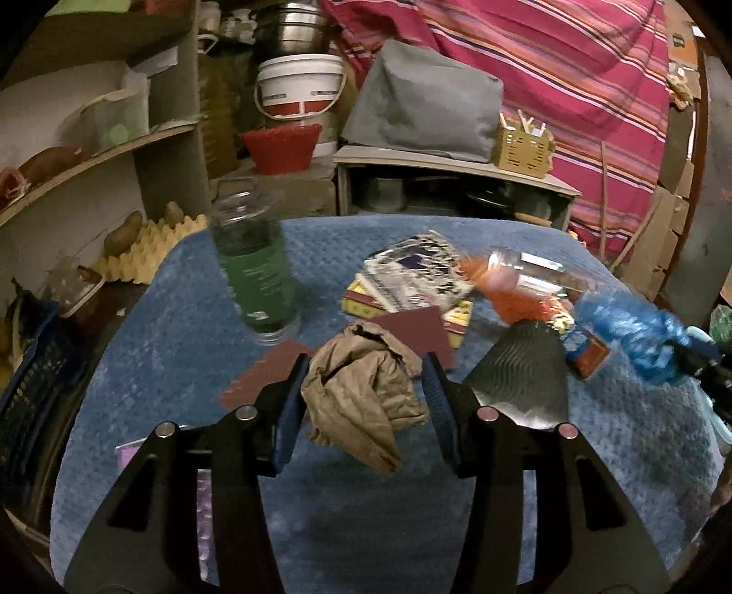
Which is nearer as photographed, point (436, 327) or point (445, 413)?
point (445, 413)

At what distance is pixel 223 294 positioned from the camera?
0.296 metres

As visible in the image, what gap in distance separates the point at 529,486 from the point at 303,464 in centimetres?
15.8

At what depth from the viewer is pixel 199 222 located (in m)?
0.632

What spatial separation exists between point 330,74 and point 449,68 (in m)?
0.377

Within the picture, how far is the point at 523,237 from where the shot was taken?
415mm

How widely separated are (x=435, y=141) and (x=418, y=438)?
0.818 metres

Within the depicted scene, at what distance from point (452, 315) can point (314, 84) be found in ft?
2.798

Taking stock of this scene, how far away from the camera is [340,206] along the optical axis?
0.794 meters

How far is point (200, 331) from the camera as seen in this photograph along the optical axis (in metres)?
0.248

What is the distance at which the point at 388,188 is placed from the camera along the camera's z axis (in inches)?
33.22

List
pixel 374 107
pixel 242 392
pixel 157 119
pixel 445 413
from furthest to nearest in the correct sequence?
pixel 374 107 > pixel 157 119 > pixel 242 392 > pixel 445 413

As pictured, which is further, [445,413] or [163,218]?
[163,218]

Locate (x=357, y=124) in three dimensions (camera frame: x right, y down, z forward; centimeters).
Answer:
(-2.8, -55.9, 83.0)

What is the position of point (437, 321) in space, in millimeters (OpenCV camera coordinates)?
(58, 25, 225)

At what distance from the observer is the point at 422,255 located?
0.294 meters

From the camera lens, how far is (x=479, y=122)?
0.674 meters
